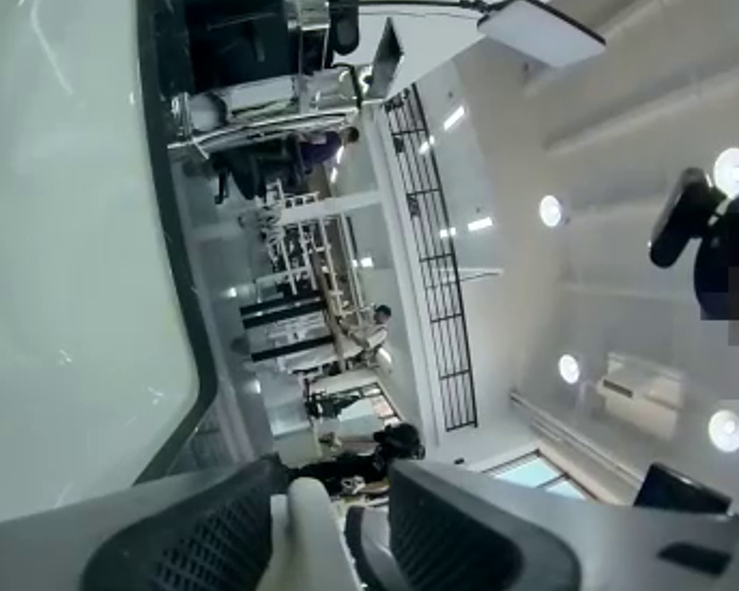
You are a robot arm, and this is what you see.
**Estimate the distance from the camera to the surface at (510,151). Give it in m.**
5.50 meters.

**Estimate the distance from the camera to the surface at (525,134). Give it in m.**
5.37 meters.

**Estimate the distance from the camera to the surface at (426,155). Give it in m.**
5.56 meters.

**Estimate the distance from the camera to the surface at (415,297). Give it in m.**
5.47 meters.

**Estimate the distance from the camera to the surface at (593,291). Give it in m.**
5.06 meters.

